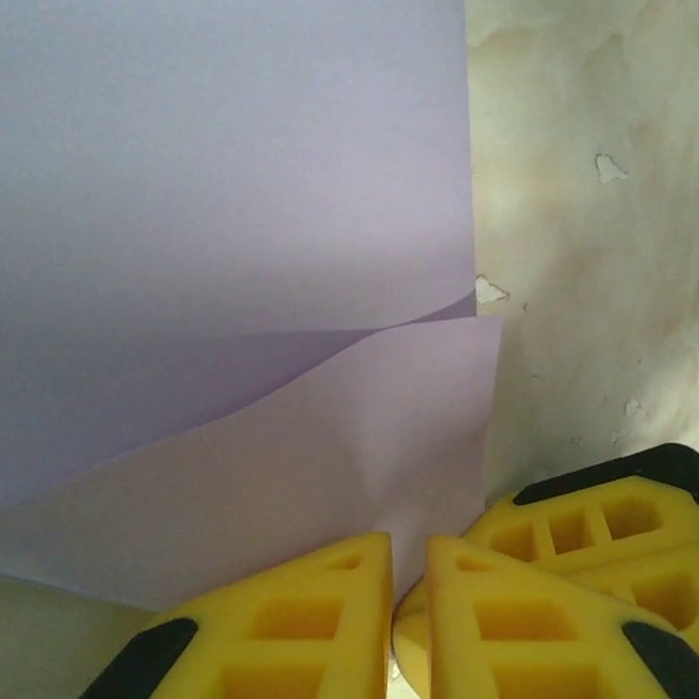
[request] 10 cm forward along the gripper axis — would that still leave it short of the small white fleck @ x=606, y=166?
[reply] No.
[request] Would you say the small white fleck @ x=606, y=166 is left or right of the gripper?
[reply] Right.
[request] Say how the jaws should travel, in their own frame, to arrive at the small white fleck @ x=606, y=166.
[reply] Right 4.9 cm, up 5.2 cm, forward 7.8 cm.
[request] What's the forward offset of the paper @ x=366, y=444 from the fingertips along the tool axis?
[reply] 1.5 cm.
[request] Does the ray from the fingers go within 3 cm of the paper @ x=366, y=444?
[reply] Yes.
